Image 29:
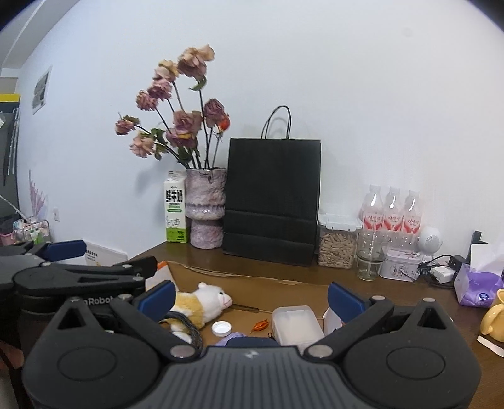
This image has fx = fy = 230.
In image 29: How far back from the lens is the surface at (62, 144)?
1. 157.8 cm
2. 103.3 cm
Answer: 2. 103.3 cm
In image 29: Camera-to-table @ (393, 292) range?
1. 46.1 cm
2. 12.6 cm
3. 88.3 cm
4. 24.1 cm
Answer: 1. 46.1 cm
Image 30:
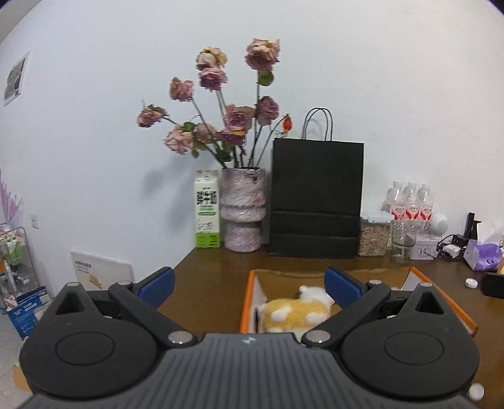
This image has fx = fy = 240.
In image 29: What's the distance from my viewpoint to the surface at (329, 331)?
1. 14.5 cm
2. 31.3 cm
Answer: 2. 31.3 cm
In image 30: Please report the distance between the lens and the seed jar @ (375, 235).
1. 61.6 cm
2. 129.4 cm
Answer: 1. 61.6 cm
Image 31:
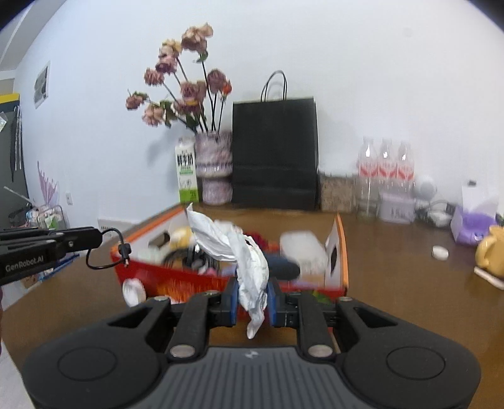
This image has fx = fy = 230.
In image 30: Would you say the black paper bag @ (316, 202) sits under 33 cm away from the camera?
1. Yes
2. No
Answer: 2. No
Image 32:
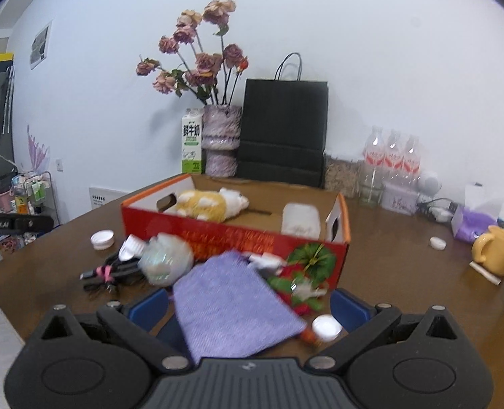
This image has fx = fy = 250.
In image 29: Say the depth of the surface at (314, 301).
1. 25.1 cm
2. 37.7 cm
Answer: 2. 37.7 cm
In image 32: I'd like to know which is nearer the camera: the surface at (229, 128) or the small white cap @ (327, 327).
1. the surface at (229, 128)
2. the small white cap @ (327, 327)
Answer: 2. the small white cap @ (327, 327)
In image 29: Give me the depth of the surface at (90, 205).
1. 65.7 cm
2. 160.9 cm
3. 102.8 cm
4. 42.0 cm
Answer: 3. 102.8 cm
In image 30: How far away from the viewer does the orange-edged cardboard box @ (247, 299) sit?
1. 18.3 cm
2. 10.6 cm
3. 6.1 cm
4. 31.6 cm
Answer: 4. 31.6 cm
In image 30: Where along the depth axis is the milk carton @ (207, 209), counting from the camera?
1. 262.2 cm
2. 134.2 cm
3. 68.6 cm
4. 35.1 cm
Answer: 3. 68.6 cm
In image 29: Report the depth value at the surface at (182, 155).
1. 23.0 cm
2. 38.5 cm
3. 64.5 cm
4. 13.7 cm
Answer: 3. 64.5 cm
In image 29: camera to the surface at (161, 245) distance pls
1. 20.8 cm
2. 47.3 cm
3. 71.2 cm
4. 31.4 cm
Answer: 3. 71.2 cm
